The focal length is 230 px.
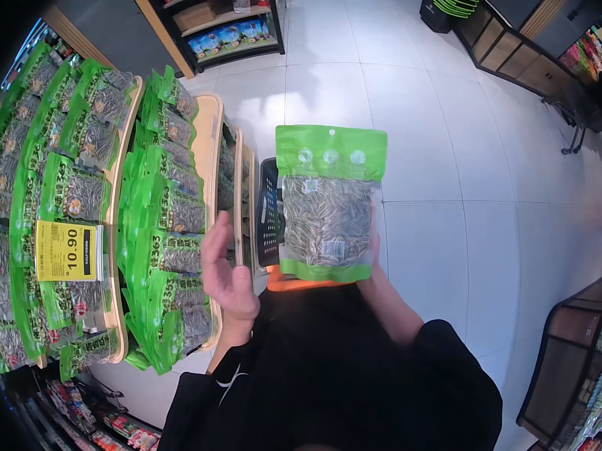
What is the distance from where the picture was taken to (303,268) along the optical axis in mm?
360

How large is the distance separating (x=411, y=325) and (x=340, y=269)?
0.175 metres

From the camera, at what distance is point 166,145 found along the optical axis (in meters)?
0.677

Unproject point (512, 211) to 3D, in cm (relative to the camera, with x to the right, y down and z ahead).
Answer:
(172.8, -14.3, 132.5)

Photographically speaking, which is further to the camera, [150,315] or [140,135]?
[140,135]

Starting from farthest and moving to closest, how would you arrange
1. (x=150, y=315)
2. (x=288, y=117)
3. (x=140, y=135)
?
1. (x=288, y=117)
2. (x=140, y=135)
3. (x=150, y=315)

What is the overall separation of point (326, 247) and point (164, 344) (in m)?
0.545

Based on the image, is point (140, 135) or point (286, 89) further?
point (286, 89)

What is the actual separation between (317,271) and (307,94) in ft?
5.339

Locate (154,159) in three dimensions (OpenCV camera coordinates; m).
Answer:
(-0.443, -0.198, 0.578)

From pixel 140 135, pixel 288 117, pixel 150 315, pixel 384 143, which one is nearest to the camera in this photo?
pixel 384 143

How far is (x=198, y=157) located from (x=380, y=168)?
72.0cm

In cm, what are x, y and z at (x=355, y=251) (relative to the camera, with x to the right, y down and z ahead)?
(8.5, 4.0, 35.4)

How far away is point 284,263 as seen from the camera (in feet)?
1.261

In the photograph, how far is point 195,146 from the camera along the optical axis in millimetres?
826

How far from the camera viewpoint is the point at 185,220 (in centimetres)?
65.9

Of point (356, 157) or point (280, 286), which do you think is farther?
point (280, 286)

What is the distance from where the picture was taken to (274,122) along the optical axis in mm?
1566

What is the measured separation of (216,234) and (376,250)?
254mm

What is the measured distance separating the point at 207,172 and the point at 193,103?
1.119 ft

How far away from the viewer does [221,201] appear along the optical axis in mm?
985

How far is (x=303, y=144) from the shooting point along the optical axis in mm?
363

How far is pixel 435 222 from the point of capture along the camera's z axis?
4.573 feet
